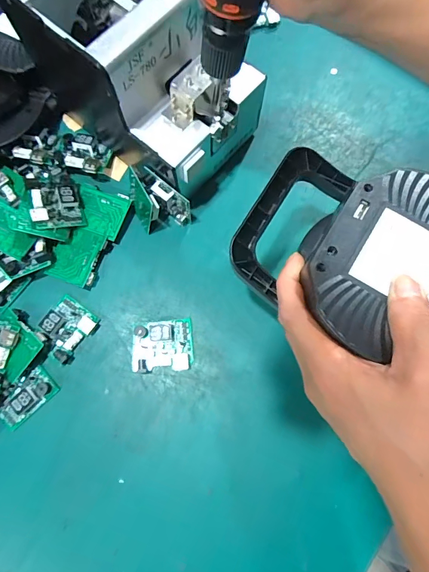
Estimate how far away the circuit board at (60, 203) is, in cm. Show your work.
Edge pixels: (29, 210), (83, 210)
True size ≈ 5.2 cm
Size in pixels = 83 − 29 = 54 px
Focal length ≈ 370 px
Distance from the camera = focal length × true size ÷ size in pixels = 370 × 5.2 ÷ 54 = 35.6 cm
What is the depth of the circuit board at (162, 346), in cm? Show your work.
Edge pixels: (132, 346), (193, 346)
True size ≈ 5.8 cm
Size in pixels = 193 − 132 = 61 px
Distance from the camera = focal length × true size ÷ size in pixels = 370 × 5.8 ÷ 61 = 35.2 cm
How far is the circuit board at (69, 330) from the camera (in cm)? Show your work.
Edge pixels: (88, 310), (52, 355)
True size ≈ 5.6 cm
Size in pixels = √((88 − 52)² + (355 − 310)²) = 58 px
Distance from the camera = focal length × true size ÷ size in pixels = 370 × 5.6 ÷ 58 = 35.7 cm
